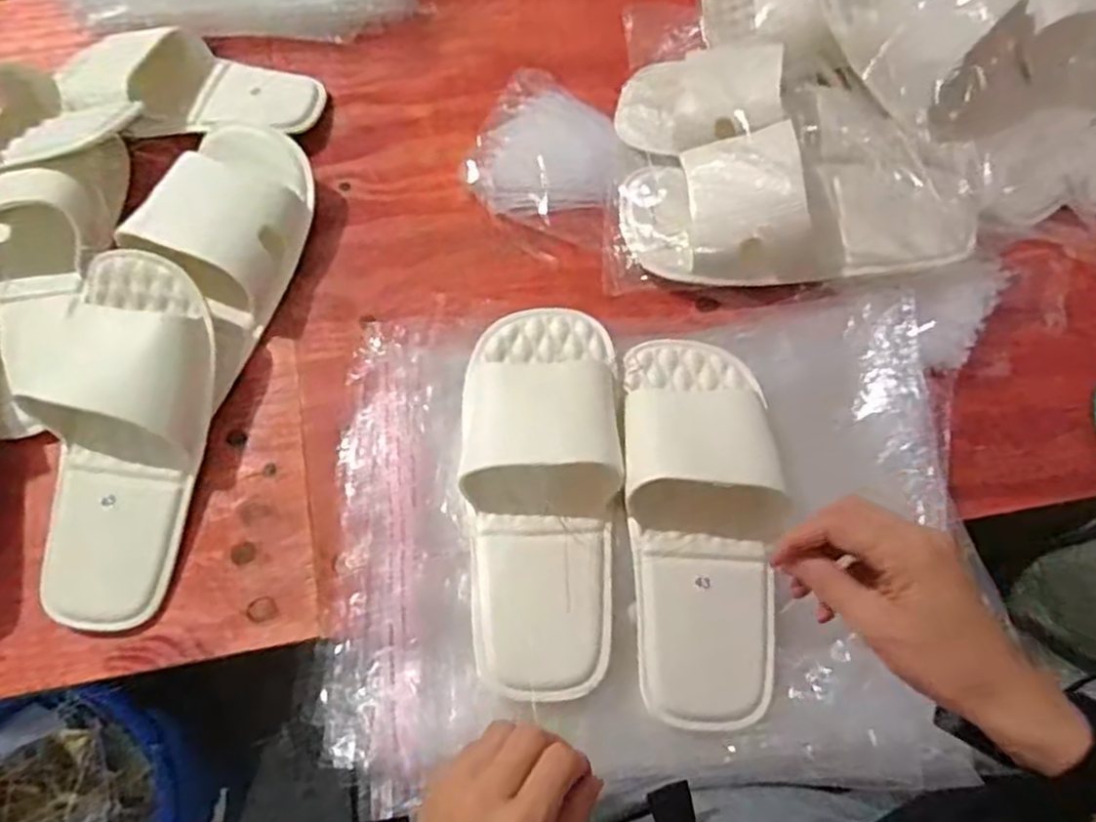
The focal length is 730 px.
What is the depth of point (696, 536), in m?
0.468
